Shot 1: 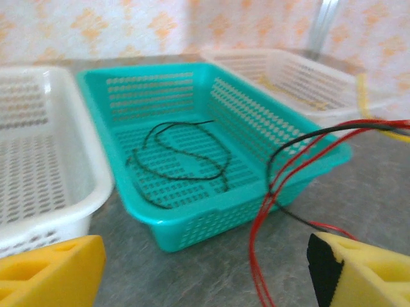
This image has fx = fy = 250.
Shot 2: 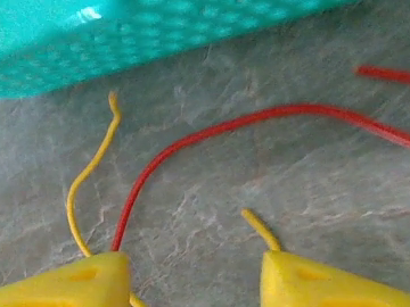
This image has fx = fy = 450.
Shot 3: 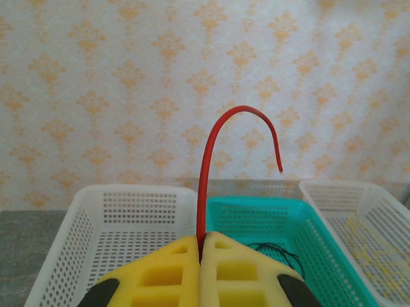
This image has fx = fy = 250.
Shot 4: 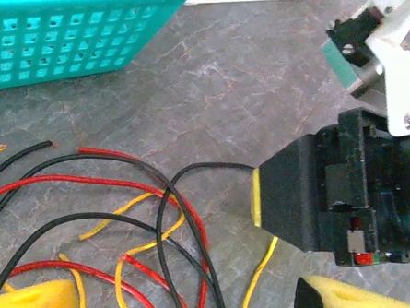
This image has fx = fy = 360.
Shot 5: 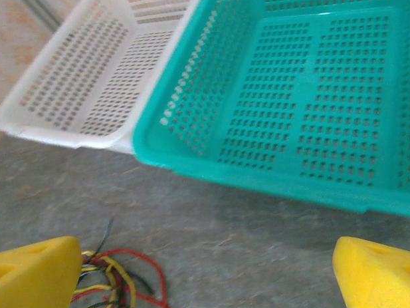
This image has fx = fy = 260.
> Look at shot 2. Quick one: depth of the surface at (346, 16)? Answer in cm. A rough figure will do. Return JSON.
{"result_cm": 15}
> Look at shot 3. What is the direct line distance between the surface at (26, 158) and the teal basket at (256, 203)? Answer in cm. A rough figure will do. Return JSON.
{"result_cm": 52}
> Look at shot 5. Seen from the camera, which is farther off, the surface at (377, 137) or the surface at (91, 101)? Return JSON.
{"result": "surface at (91, 101)"}
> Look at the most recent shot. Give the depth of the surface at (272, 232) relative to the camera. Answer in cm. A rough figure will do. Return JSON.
{"result_cm": 26}
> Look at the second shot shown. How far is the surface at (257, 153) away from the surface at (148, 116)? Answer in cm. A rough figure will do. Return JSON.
{"result_cm": 5}
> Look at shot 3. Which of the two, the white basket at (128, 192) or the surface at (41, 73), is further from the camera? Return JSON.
{"result": "white basket at (128, 192)"}
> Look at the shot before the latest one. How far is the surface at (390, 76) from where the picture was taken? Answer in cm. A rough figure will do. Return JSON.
{"result_cm": 17}
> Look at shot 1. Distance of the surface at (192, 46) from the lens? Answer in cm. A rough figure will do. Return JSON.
{"result_cm": 58}
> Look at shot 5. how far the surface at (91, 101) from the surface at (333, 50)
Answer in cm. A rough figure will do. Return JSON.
{"result_cm": 40}
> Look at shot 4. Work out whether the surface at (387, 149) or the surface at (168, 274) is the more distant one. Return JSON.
{"result": "surface at (168, 274)"}
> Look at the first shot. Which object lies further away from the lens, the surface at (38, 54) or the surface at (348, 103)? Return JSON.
{"result": "surface at (348, 103)"}
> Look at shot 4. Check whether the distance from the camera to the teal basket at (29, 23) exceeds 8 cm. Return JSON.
{"result": true}
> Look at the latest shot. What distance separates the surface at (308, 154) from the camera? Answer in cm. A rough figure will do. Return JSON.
{"result_cm": 29}
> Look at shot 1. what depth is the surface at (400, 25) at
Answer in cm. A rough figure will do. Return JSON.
{"result_cm": 59}
